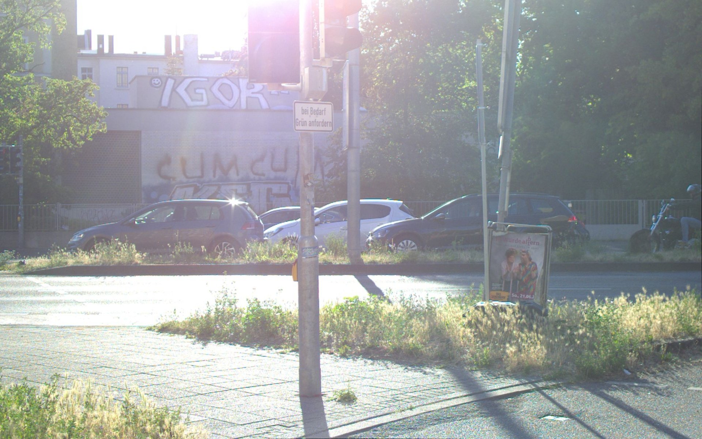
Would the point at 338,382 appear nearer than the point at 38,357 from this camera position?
Yes

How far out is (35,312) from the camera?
16748 millimetres

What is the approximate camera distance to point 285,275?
22215mm

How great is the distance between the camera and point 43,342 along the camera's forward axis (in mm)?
13227

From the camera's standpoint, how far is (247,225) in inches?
1033

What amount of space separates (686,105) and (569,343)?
105 ft

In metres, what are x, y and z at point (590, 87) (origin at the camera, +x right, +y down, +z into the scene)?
(10.25, -5.37, 53.19)

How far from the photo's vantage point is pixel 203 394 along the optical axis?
967 centimetres

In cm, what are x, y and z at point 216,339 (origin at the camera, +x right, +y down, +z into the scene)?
(-143, 134, 1357)

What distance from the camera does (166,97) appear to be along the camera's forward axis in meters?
51.3

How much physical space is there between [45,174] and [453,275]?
21.5m

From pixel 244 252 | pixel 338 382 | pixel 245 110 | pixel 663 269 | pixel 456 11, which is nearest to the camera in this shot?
pixel 338 382

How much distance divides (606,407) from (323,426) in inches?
89.4

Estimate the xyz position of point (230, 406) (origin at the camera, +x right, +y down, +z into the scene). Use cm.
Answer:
(-87, 140, 920)

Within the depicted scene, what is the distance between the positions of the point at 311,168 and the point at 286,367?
40.0 meters

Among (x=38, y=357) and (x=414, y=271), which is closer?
(x=38, y=357)

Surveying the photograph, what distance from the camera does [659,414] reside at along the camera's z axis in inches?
359

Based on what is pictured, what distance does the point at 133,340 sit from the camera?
13597mm

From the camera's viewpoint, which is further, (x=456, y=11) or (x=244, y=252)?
(x=456, y=11)

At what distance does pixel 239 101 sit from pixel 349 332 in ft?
131

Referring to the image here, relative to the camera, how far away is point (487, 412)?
9.16m

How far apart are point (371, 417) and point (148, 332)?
606 cm

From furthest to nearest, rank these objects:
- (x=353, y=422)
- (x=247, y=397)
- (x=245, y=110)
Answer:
(x=245, y=110) → (x=247, y=397) → (x=353, y=422)
